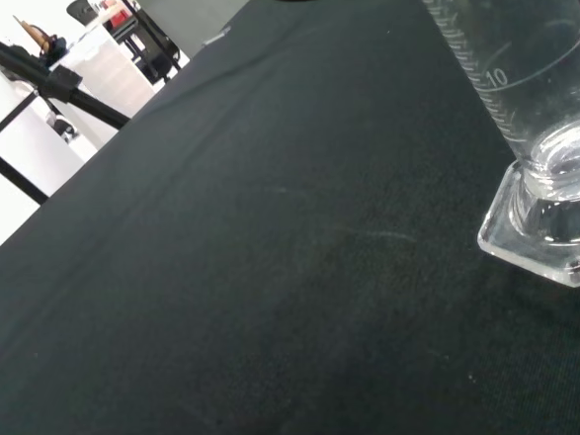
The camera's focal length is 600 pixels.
Looking at this photo, what's the depth of pixel x=261, y=404?
Estimated at 183 millimeters.
Which has the larger distance to the camera, pixel x=314, y=241 or pixel x=78, y=255?
I'd go with pixel x=78, y=255.
What distance is pixel x=334, y=249 from the camera at?
About 225 millimeters.
How much distance separates the camera from pixel x=92, y=212?
481 millimeters from the camera.
Need the closer of pixel x=273, y=316 and pixel x=372, y=305 to the camera.
Looks like pixel x=372, y=305.
Please estimate how far pixel x=92, y=212 lies from pixel x=334, y=249.
That's roughly 309 millimeters.
